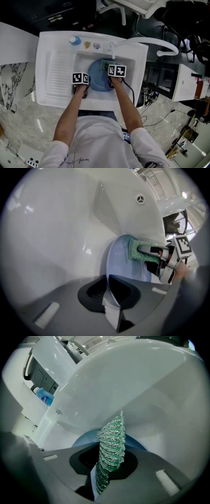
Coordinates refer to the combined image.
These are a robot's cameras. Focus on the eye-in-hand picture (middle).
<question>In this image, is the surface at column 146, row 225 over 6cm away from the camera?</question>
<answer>Yes.</answer>
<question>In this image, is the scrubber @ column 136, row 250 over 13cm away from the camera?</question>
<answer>Yes.</answer>
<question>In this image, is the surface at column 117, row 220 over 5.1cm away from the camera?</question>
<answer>Yes.</answer>
